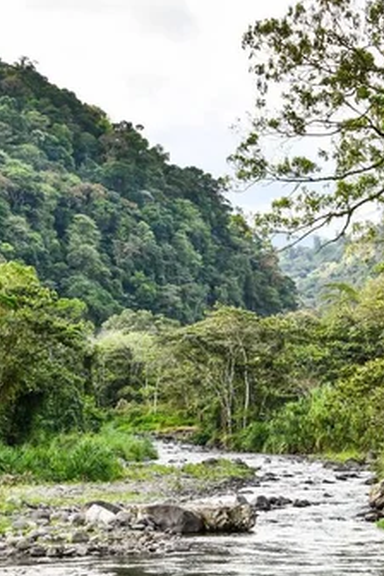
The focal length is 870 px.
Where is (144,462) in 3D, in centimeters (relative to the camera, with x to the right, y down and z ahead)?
(-216, 797, 3918)

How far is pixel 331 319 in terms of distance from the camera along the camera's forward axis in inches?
2352

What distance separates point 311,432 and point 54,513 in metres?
29.3

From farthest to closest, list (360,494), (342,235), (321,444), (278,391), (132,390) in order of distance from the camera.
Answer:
1. (132,390)
2. (278,391)
3. (321,444)
4. (360,494)
5. (342,235)

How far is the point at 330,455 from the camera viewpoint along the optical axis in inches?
1804

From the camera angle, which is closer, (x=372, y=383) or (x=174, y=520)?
(x=174, y=520)

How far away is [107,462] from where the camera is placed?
1209 inches

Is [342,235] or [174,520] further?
[174,520]

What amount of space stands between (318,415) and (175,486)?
64.4 ft

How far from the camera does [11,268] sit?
36574 millimetres

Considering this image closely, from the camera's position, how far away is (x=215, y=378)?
59094 mm

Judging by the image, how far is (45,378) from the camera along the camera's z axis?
1336 inches

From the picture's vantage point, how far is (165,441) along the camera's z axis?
60974mm

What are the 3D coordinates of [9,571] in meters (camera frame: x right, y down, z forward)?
(-3.19, 4.94, 14.69)

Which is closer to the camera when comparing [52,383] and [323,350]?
[52,383]

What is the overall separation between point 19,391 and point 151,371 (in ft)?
115

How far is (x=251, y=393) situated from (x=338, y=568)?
45.1 meters

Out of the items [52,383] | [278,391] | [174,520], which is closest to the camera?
[174,520]

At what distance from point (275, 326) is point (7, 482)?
3079 cm

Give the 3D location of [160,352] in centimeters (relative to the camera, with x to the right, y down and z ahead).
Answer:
(-219, 445, 5957)

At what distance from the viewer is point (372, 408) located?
30991mm

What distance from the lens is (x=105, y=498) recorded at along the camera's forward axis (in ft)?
79.5

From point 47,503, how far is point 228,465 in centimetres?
1495
